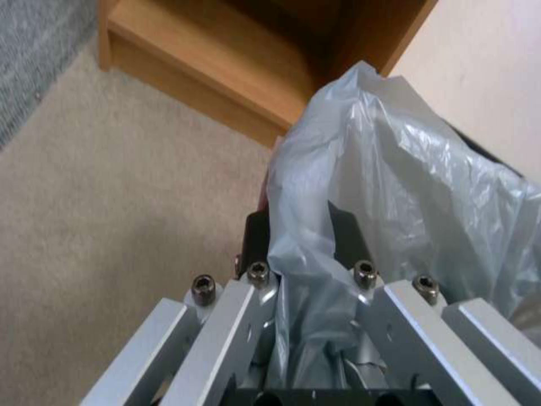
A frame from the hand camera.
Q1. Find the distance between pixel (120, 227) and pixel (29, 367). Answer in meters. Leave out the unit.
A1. 0.126

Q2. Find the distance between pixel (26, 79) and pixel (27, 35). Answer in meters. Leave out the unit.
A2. 0.067

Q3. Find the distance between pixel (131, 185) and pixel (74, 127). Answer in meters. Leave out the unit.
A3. 0.093

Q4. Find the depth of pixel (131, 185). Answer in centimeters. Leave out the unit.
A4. 35.3

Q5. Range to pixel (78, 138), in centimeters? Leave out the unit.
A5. 34.8

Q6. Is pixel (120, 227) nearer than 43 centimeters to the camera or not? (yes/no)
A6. Yes

